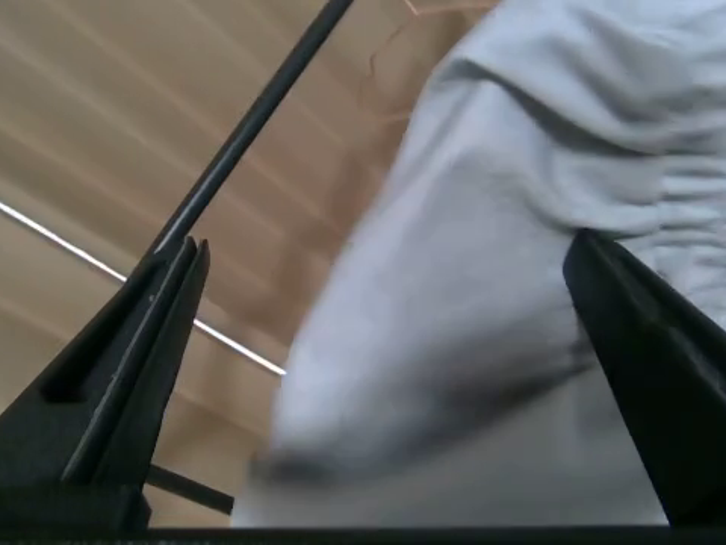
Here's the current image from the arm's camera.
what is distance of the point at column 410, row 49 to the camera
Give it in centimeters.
Roughly 87.6 centimeters.
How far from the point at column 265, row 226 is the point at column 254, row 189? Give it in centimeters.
Approximately 6.0 centimeters.
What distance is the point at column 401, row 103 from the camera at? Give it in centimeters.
89.1 centimeters, roughly.
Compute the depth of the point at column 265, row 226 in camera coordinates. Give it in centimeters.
Roughly 79.2 centimeters from the viewpoint.
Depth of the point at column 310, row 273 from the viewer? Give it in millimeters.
About 855 millimeters from the camera.
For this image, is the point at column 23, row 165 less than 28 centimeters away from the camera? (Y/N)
N
